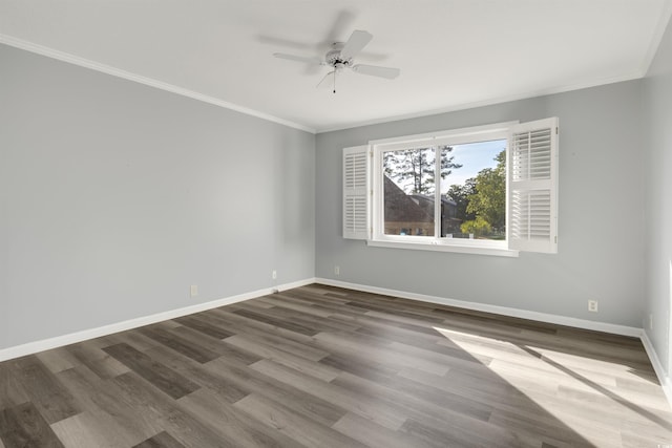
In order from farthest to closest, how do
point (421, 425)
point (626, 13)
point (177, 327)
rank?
point (177, 327) → point (626, 13) → point (421, 425)

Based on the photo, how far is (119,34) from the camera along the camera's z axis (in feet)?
8.66

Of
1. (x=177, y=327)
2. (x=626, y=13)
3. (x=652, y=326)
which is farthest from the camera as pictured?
(x=177, y=327)

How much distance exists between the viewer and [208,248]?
164 inches

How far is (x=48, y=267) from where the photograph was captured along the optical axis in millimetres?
2918

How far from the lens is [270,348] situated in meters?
3.00

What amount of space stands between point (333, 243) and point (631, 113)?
3926 millimetres

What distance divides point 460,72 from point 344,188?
8.03ft

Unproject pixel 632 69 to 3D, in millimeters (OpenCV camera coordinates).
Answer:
(2766, -1439, 3189)

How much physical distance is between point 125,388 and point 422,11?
128 inches

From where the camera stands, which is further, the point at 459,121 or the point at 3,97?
the point at 459,121

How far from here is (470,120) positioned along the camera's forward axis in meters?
4.23

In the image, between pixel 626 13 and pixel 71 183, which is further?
pixel 71 183

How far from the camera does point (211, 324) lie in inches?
142

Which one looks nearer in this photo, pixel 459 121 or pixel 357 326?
pixel 357 326

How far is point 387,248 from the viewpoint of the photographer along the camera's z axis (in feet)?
16.4

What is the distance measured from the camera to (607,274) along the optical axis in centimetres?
343

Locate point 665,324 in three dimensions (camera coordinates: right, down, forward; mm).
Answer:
(2286, 700, 2375)

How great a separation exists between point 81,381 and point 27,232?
1.34 m

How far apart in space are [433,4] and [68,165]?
3.24 m

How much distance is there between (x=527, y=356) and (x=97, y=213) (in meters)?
4.03

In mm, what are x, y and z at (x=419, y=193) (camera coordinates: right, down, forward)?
(1176, -429, 4820)

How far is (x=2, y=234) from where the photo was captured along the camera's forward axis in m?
2.69
